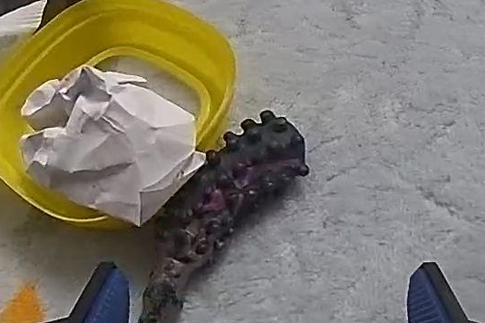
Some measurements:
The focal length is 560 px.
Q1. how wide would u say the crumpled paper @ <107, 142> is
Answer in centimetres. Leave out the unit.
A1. 3.5

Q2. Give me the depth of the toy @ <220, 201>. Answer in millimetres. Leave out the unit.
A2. 136

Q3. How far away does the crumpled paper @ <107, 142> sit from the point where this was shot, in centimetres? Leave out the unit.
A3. 12.8

